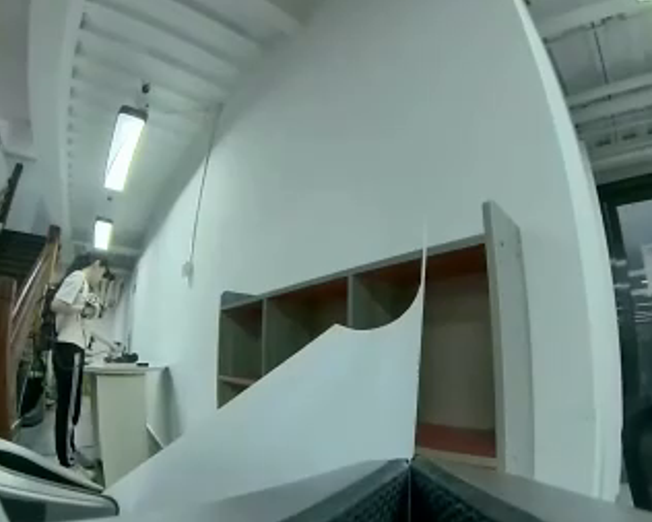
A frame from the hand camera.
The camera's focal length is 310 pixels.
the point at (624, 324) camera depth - 1.83 m.
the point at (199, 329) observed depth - 1.67 m.
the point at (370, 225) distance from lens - 0.73 m.
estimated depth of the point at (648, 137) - 1.70 m.
